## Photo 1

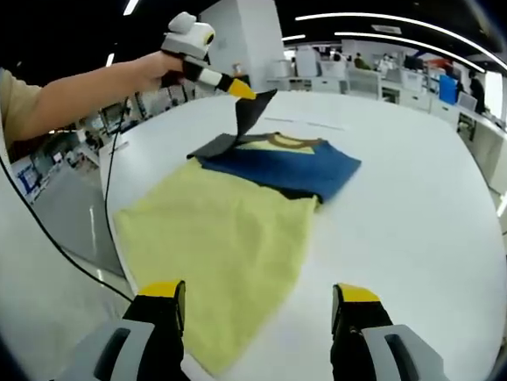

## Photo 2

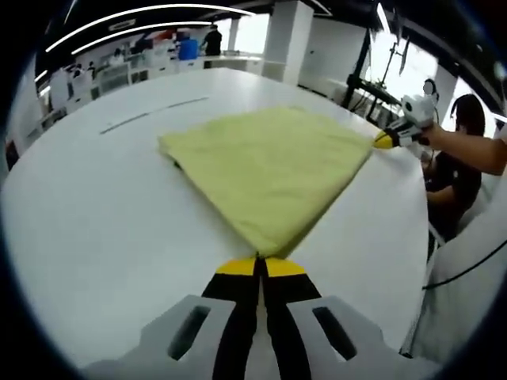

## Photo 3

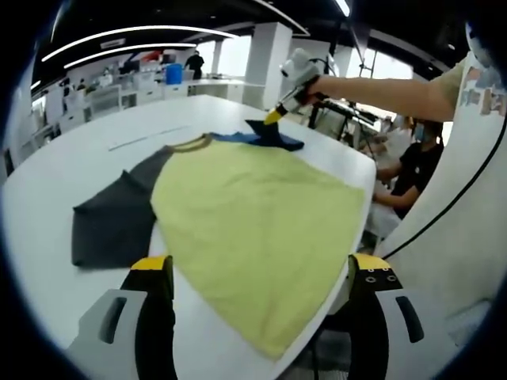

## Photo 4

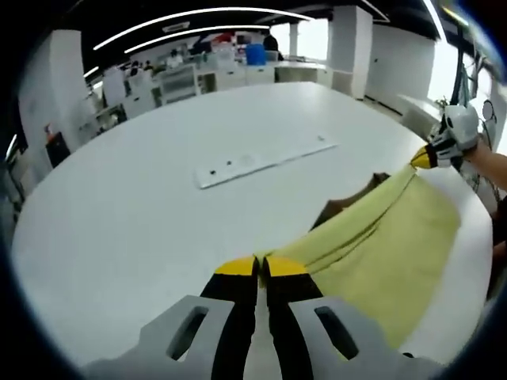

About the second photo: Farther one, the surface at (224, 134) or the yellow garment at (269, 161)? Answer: the surface at (224, 134)
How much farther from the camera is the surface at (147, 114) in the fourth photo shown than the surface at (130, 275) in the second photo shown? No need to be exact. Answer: 18 inches
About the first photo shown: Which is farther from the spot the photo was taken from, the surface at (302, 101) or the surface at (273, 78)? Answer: the surface at (273, 78)
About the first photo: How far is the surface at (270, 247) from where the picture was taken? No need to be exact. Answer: 8 inches
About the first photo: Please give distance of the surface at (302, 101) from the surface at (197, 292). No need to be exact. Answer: 34 inches
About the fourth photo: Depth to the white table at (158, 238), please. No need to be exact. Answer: 7 inches
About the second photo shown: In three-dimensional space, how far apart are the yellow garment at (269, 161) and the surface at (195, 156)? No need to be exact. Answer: 4 inches
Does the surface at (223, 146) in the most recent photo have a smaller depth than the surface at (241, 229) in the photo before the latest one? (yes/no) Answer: no
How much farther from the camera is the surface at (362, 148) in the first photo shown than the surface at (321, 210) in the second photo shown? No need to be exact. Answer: 7 inches
